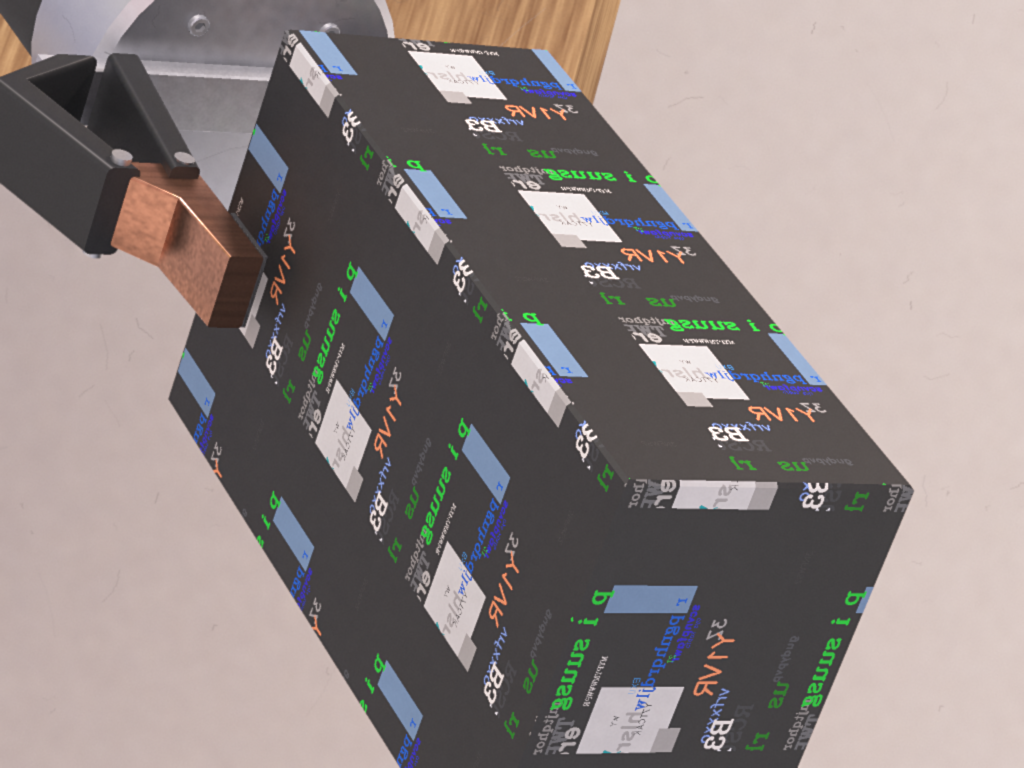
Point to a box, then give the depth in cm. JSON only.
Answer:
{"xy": [526, 427], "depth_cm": 80.1}

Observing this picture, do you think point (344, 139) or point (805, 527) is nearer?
point (805, 527)

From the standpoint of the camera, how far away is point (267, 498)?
0.89m

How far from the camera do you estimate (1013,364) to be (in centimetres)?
205.0

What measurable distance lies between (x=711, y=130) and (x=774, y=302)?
119 mm

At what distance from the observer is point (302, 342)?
88.2 cm

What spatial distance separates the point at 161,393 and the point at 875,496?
133.2 cm

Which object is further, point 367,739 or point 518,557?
point 367,739

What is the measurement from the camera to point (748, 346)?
2.729 feet

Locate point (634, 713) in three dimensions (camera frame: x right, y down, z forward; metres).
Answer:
(0.023, 0.063, 0.806)

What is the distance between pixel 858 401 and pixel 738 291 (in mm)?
1204

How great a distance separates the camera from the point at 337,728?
1.97m

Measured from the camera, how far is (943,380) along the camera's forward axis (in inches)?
80.71

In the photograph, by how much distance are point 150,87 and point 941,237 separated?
47.62 inches

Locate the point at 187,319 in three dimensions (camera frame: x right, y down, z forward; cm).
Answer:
(-16.5, -3.3, 213.6)

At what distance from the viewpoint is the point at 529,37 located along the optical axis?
1227mm

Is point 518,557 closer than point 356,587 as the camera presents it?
Yes

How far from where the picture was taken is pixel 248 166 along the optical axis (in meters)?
0.91
